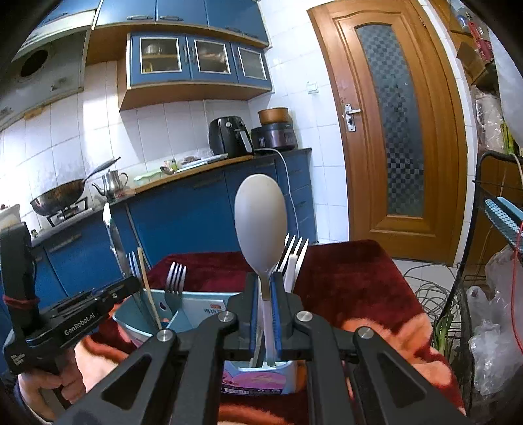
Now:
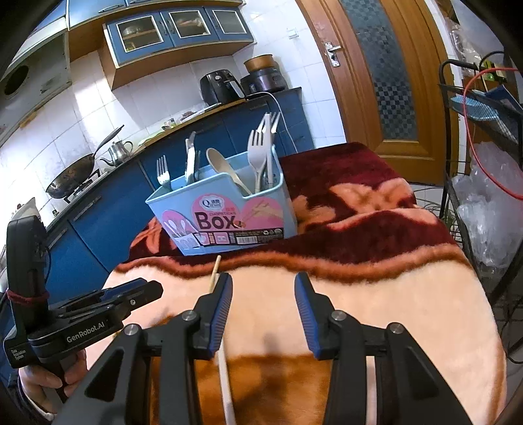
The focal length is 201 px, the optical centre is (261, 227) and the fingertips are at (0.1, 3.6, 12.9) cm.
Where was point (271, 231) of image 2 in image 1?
[268, 390]
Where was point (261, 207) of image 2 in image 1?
[261, 377]
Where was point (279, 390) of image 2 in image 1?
out of view
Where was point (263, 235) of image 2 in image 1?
[257, 391]
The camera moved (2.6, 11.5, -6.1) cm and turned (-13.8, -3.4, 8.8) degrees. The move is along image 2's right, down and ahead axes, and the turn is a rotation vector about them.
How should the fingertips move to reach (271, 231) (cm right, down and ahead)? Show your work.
In image 1: (268, 390)
Lens distortion: too large to triangulate
Depth by eye: about 24.7 cm
Right of the camera = (x - centre x) * depth / focal length = (271 - 261) * 24.7 / 201 = 1.2 cm
Down from the camera = (y - centre y) * depth / focal length = (231 - 227) * 24.7 / 201 = 0.5 cm
Offset = (right, down, depth) - fingertips = (1.2, 0.5, 24.7) - (0.1, 3.6, 12.9) = (1.1, -3.1, 11.8) cm
If I closed now, would that point be between the fingertips? no
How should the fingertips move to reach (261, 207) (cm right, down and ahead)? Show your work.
In image 1: (261, 377)
Lens distortion: too large to triangulate
Depth by eye: about 22.6 cm
Right of the camera = (x - centre x) * depth / focal length = (261 - 261) * 22.6 / 201 = 0.0 cm
Down from the camera = (y - centre y) * depth / focal length = (207 - 227) * 22.6 / 201 = -2.2 cm
Offset = (right, down, depth) - fingertips = (0.0, -2.2, 22.6) - (0.1, 3.6, 12.9) = (-0.1, -5.8, 9.7) cm
If I closed now, would that point be between the fingertips? no
